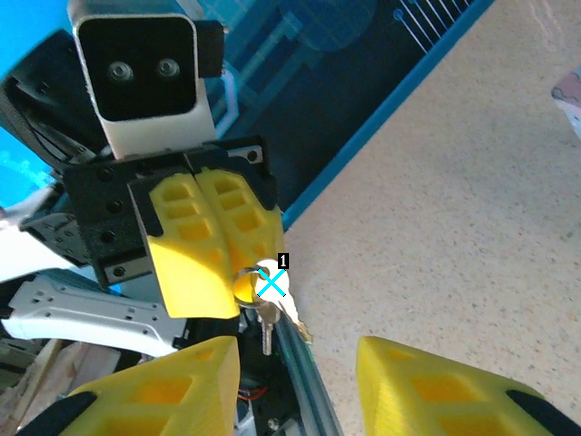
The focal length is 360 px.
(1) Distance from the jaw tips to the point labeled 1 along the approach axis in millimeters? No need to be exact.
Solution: 35 mm
